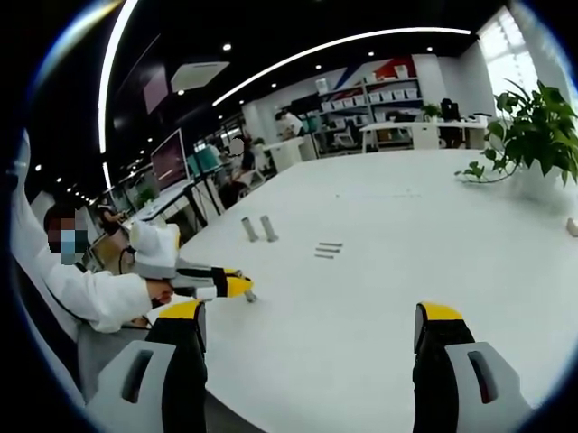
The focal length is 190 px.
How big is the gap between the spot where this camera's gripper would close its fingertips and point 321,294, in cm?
16.7

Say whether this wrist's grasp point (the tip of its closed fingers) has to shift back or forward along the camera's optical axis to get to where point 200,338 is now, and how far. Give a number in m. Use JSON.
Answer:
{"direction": "back", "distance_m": 0.023}

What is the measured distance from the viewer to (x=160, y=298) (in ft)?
0.648

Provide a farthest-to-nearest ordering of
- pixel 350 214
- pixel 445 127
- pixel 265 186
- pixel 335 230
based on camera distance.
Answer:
pixel 445 127, pixel 265 186, pixel 350 214, pixel 335 230

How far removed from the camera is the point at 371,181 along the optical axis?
2.069ft

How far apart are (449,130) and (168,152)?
408.8 cm

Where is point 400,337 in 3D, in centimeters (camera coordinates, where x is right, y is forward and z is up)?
(11.8, 17.6, -14.4)

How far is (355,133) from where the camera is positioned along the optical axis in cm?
457.9

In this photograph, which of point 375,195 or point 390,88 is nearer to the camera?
point 375,195

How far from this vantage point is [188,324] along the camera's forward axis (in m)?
0.099

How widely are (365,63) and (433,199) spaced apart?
20.050ft

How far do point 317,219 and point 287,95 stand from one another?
6.486m

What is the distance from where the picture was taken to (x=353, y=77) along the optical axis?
4500 mm

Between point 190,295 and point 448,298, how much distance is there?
36.0 cm

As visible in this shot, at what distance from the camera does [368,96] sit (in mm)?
4539

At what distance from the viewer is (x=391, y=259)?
30.0 cm

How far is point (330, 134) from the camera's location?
4889 millimetres

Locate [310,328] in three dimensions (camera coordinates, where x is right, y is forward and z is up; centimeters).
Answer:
(1.0, 23.0, -14.9)

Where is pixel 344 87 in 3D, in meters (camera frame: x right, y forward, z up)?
(1.297, 4.798, 4.141)

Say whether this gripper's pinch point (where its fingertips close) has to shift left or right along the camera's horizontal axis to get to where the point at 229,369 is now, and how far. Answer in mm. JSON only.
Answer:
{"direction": "left", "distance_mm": 105}

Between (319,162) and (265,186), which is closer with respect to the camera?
(265,186)

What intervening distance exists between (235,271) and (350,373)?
23.4 cm

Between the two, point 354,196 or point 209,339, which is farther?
point 354,196

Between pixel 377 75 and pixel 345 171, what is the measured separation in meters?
5.592

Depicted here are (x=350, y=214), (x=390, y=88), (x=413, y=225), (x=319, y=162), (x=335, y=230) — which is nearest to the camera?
(x=413, y=225)

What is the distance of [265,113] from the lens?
19.079 ft

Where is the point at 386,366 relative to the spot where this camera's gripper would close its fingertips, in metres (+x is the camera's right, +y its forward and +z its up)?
(0.089, 0.025, -0.103)
